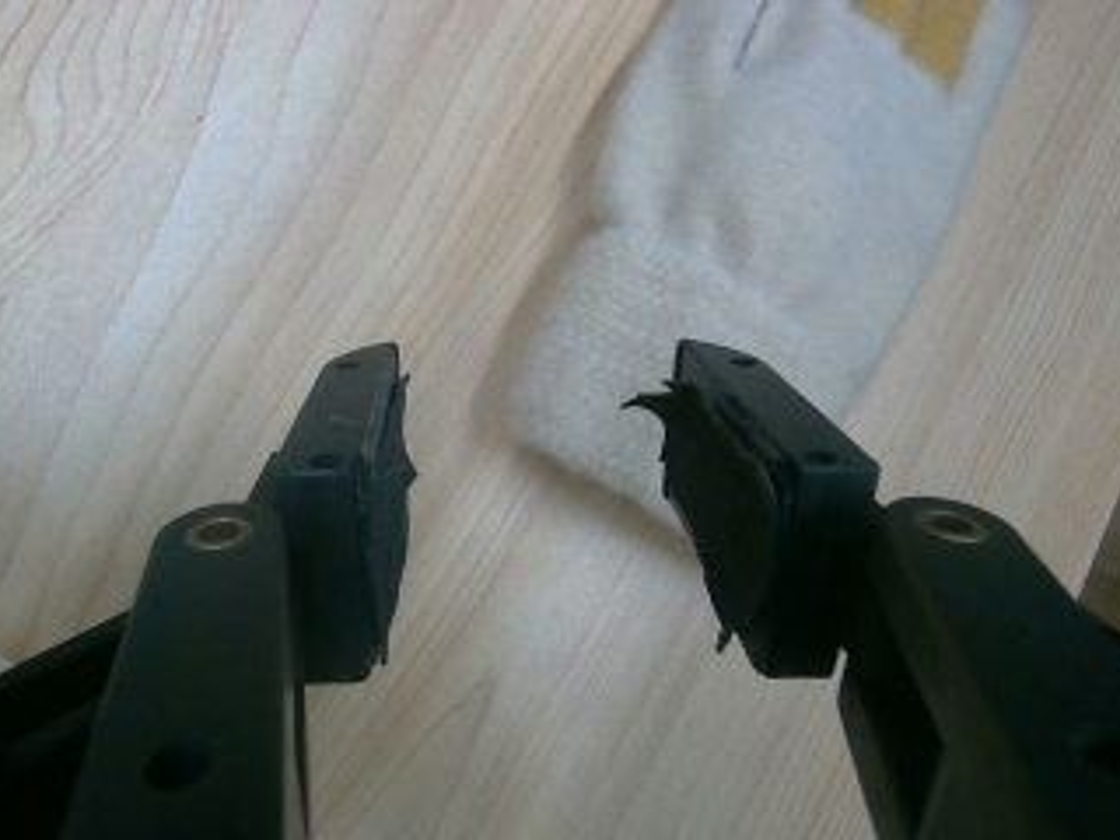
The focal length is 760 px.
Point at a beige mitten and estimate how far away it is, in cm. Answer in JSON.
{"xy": [803, 110], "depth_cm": 17.1}
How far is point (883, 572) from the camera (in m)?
0.07
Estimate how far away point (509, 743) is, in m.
0.17
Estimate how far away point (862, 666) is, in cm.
7.7
